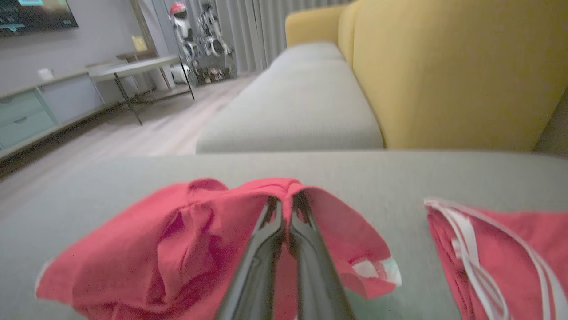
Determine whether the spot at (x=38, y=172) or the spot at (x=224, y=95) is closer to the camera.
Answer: spot at (x=38, y=172)
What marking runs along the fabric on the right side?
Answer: White stripes or trim
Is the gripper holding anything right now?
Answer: Yes, its fingers appear to be pinching a piece of red fabric.
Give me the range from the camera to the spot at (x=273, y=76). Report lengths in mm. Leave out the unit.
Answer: 1120
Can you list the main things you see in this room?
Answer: Red fabric items, a sofa, a table, cabinets, a screen, curtains
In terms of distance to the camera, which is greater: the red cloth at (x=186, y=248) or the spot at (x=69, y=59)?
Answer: spot at (x=69, y=59)
